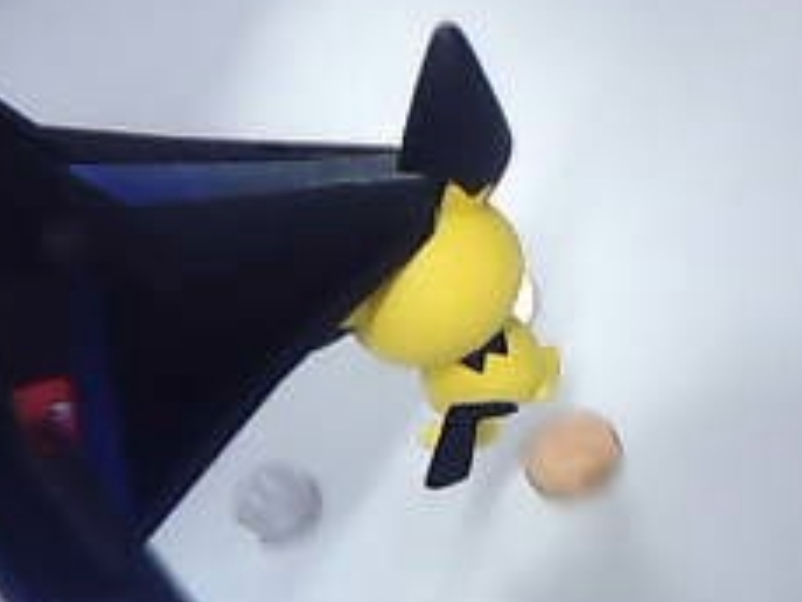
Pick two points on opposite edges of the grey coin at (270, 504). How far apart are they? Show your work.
Actual size ≈ 2.0 cm
Endpoints: (232, 504), (320, 504)
Size in pixels = 320 - 232 = 88 px
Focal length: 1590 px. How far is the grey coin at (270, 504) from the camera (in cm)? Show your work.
Depth = focal length × actual size / size in pixels = 1590 × 2.0 / 88 = 36.1 cm
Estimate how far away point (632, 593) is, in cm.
30.7
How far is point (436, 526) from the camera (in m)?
0.33
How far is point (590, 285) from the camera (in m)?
0.34
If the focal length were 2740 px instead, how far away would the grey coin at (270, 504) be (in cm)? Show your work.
Depth = focal length × actual size / size in pixels = 2740 × 2.0 / 88 = 62.3 cm
